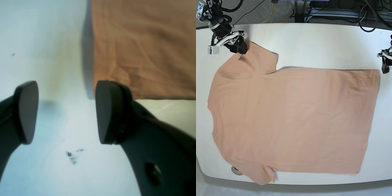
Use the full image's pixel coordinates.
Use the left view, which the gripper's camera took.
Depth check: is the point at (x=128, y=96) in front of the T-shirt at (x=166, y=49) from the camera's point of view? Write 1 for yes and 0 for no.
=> 1
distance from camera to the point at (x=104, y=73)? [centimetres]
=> About 16.6 centimetres from the camera.
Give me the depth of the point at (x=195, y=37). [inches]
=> Around 8.0 inches.
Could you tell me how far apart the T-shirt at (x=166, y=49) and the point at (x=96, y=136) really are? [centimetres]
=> Around 13.0 centimetres, point to point.
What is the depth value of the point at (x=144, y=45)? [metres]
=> The point at (x=144, y=45) sits about 0.184 metres away.
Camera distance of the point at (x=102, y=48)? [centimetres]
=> About 17.0 centimetres from the camera.
